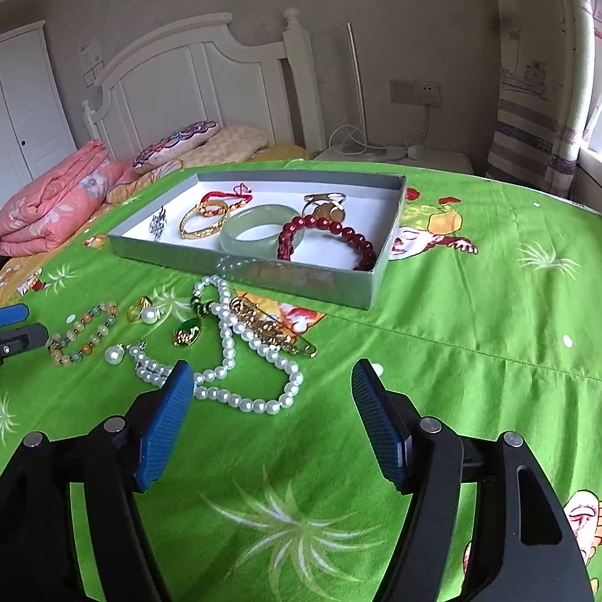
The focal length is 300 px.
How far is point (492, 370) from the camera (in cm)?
13.4
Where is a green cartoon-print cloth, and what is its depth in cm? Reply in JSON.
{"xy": [512, 314], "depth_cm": 15.7}
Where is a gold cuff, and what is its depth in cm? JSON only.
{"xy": [218, 204], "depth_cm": 33.5}
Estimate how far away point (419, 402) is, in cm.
13.6
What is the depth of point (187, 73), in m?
1.019
